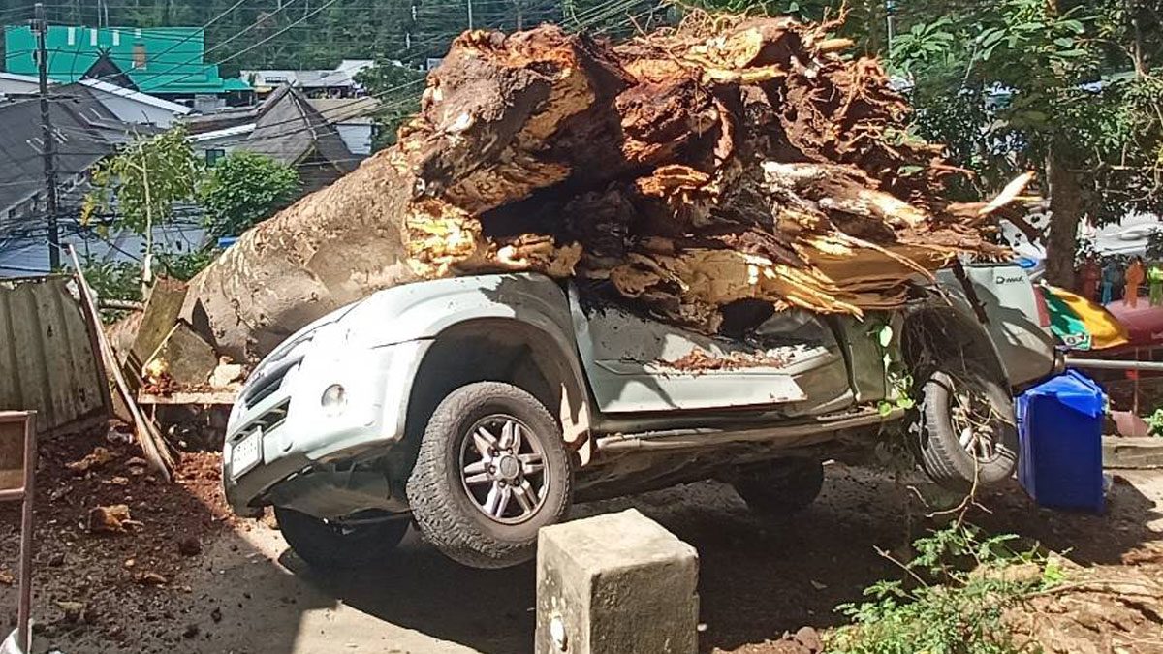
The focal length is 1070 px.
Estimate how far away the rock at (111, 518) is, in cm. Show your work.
Opposite edges: (87, 523), (141, 523)
Actual span ≈ 30.3 cm
Span in pixels = 141 − 87 = 54 px
Depth = focal length × actual span / span in pixels = 1070 × 30.3 / 54 = 600.4 cm
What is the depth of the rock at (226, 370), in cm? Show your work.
Opposite edges: (228, 358), (214, 389)
Actual span ≈ 24.1 cm
Span in pixels = √((228 − 214)² + (389 − 358)²) = 34 px
Depth = focal length × actual span / span in pixels = 1070 × 24.1 / 34 = 758.4 cm
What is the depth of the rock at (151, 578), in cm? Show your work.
Opposite edges: (133, 578), (167, 578)
Actual span ≈ 16.8 cm
Span in pixels = 167 − 133 = 34 px
Depth = focal length × actual span / span in pixels = 1070 × 16.8 / 34 = 528.7 cm
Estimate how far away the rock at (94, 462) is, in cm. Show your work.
Opposite edges: (74, 474), (114, 451)
Actual span ≈ 30.0 cm
Span in pixels = √((114 − 74)² + (474 − 451)²) = 46 px
Depth = focal length × actual span / span in pixels = 1070 × 30.0 / 46 = 697.8 cm
